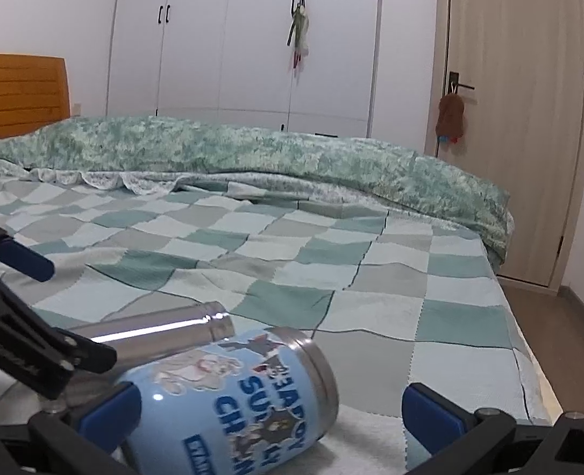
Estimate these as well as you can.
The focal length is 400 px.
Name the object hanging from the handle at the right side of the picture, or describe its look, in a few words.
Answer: a small reddish-brown cloth or pouch
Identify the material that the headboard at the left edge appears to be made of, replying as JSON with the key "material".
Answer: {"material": "wood"}
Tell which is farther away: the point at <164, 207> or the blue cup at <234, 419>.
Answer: the point at <164, 207>
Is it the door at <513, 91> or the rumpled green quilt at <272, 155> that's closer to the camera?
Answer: the rumpled green quilt
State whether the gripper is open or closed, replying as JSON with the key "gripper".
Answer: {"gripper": "open"}
